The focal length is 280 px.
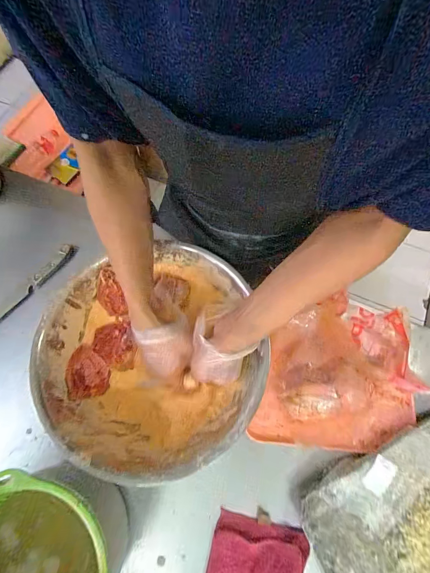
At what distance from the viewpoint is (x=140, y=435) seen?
481 millimetres

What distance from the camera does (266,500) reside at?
47.3 centimetres

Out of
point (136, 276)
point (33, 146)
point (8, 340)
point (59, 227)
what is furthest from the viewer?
point (33, 146)

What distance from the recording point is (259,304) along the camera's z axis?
36.1cm

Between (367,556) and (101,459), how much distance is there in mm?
434

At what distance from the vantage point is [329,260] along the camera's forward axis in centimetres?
32.6

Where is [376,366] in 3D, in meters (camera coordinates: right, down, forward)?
(0.302, 0.149, 0.520)

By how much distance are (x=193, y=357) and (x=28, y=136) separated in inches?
53.56

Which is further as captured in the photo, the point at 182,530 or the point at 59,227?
the point at 59,227

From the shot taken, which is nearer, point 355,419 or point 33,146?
point 355,419

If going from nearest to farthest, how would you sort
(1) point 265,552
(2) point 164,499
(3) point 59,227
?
(1) point 265,552, (2) point 164,499, (3) point 59,227

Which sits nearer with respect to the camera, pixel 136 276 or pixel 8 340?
pixel 136 276

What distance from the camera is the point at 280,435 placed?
0.50 metres

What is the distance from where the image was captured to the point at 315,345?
44.0 cm

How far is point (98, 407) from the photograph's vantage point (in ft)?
1.60

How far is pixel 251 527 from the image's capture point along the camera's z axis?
1.493ft

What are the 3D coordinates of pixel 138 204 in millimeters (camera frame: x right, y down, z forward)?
(-103, -111, 378)

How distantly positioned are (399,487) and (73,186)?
1.35 meters

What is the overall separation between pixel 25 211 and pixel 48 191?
10.5 centimetres

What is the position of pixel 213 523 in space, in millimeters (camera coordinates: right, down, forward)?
(-3, 397, 466)

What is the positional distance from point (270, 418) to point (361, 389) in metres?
0.17

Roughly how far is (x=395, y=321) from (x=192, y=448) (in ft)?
1.35

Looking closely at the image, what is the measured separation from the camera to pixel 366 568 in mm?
427
